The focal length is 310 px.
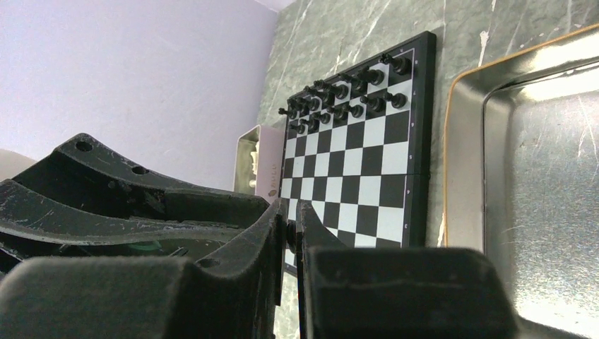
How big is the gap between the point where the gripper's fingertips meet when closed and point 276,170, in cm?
39.2

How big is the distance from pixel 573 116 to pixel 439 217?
4.80 inches

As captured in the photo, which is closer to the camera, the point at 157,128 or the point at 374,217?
the point at 374,217

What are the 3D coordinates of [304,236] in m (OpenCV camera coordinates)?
(0.000, 0.021, 0.092)

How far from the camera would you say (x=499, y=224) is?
0.23 m

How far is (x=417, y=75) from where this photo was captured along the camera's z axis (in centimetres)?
29.9

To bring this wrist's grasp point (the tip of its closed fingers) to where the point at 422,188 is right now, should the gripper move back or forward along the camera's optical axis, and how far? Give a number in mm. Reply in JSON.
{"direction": "forward", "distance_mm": 133}

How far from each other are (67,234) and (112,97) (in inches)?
21.19

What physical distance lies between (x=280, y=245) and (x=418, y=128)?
223 millimetres

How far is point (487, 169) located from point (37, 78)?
0.68m

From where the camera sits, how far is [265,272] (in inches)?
2.94

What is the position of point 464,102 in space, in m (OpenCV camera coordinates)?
(0.121, -0.050, 0.232)

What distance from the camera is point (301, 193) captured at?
0.45m

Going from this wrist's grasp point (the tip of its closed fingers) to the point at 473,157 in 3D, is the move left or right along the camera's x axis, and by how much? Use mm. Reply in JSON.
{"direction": "right", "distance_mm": 137}

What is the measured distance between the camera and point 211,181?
2.247 ft

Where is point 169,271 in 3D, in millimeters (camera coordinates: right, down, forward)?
(-15, 11, 33)

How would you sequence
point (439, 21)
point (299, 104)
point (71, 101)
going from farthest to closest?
1. point (71, 101)
2. point (299, 104)
3. point (439, 21)

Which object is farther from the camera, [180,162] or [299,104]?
[180,162]

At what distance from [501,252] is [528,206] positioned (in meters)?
0.04

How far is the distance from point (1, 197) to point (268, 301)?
0.14 meters

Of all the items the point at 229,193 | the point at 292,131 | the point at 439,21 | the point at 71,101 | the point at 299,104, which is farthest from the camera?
the point at 71,101

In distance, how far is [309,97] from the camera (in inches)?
18.89

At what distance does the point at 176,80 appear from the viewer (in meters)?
0.62

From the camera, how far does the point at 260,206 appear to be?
0.535ft

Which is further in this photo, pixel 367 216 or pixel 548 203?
pixel 367 216

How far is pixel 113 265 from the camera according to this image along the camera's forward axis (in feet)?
0.11

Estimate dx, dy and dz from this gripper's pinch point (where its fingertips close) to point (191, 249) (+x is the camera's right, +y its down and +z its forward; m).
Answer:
(-0.048, 0.020, -0.006)
